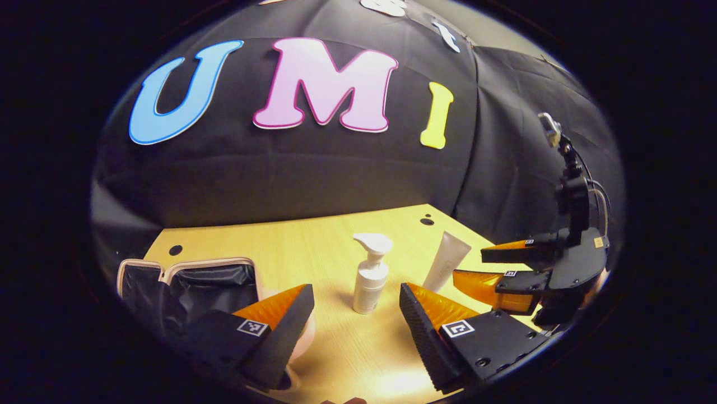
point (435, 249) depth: 48.8 cm
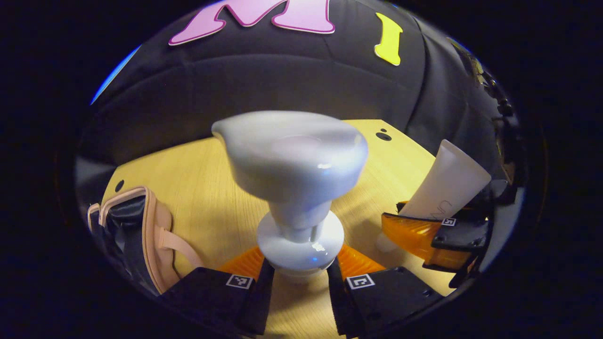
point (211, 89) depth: 23.8 cm
